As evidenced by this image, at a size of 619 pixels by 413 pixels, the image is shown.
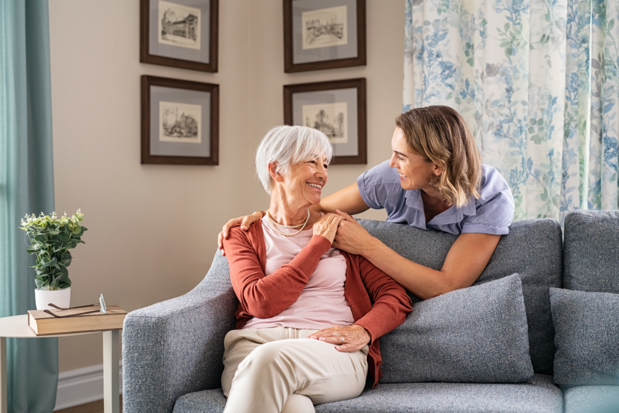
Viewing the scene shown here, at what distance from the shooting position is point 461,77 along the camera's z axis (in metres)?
2.71

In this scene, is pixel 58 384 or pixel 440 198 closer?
pixel 440 198

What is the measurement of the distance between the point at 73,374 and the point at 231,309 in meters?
1.29

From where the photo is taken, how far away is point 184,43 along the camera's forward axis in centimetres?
301

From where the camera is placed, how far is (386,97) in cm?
300

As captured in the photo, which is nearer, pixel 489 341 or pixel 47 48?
pixel 489 341

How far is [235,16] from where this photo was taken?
10.8 ft

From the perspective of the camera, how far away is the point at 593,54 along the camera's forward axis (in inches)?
91.5

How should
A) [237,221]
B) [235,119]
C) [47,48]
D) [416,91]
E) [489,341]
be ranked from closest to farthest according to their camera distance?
1. [489,341]
2. [237,221]
3. [47,48]
4. [416,91]
5. [235,119]

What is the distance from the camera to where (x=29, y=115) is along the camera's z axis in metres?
2.34

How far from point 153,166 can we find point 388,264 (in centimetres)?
163

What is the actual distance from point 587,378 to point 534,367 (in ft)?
0.62

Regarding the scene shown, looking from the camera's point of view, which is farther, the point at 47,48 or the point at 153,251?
the point at 153,251

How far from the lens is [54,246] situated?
2.01 m

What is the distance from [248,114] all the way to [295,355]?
220 centimetres

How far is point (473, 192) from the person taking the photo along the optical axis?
176cm

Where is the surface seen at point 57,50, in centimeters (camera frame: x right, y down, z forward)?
(-117, -72, 254)

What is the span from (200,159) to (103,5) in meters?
0.92

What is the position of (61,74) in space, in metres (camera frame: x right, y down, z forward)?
(-1.16, -0.62, 2.56)

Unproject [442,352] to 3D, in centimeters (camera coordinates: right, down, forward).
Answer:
(39, 43, 162)

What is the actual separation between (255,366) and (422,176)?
0.84 meters

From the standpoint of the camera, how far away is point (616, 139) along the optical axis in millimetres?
2279

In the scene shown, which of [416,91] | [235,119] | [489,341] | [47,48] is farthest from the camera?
[235,119]
